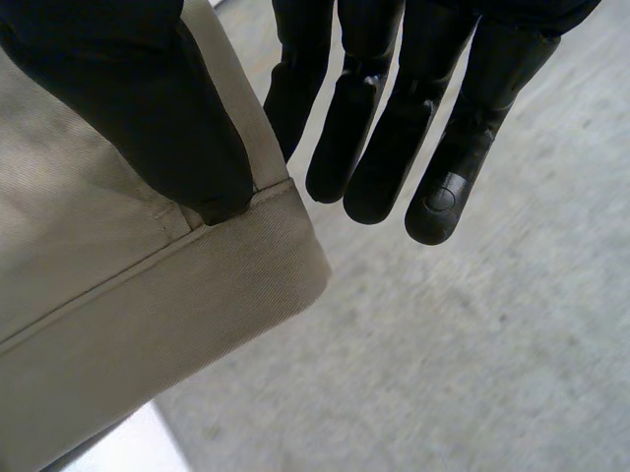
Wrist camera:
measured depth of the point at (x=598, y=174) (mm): 673
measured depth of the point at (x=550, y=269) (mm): 653
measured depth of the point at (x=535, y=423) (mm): 603
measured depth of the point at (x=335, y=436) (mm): 655
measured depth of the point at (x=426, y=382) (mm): 649
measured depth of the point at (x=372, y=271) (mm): 712
